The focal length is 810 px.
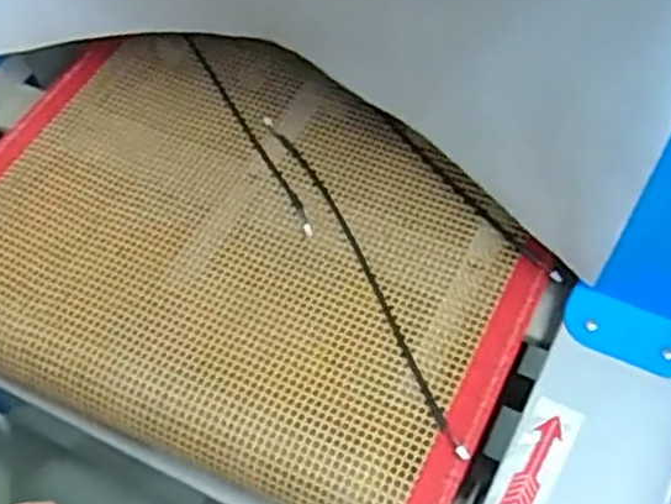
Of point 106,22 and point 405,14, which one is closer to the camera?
point 405,14

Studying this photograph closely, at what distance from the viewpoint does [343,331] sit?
48.4 cm

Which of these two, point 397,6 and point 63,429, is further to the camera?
point 63,429

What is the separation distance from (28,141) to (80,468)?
1.935ft

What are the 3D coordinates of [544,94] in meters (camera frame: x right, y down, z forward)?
(0.103, -0.078, 0.398)

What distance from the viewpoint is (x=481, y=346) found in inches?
18.28

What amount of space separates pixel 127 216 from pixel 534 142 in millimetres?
278

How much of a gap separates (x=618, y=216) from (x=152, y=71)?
369 mm

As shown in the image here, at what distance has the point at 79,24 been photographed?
56.0 cm

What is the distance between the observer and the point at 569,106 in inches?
15.48

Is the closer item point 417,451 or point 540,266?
point 417,451

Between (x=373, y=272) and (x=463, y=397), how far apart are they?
10.2 cm

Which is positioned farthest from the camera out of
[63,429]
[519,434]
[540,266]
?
[63,429]

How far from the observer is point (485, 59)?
0.41 metres

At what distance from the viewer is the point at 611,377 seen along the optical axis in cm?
43.6

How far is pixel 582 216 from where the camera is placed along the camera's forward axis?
1.395 ft

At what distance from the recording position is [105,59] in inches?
24.51

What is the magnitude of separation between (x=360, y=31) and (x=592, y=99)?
0.15 m

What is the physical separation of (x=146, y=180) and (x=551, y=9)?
1.023ft

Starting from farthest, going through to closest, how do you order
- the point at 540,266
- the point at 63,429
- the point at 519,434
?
the point at 63,429 → the point at 540,266 → the point at 519,434

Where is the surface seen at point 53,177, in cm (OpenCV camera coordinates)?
(-19.5, -5.1, 57.1)

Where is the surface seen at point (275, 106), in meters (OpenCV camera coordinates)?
(-0.043, -0.104, 0.586)

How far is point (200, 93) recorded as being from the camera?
1.965ft
